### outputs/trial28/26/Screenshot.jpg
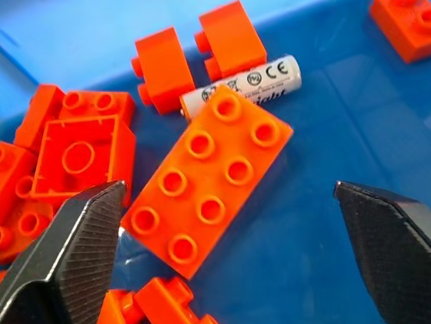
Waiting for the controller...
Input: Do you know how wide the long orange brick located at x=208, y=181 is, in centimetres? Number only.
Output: 3.1
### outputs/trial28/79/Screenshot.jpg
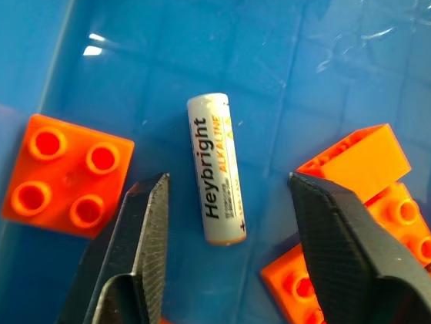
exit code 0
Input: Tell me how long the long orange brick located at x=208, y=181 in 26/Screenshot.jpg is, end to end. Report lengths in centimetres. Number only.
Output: 6.1
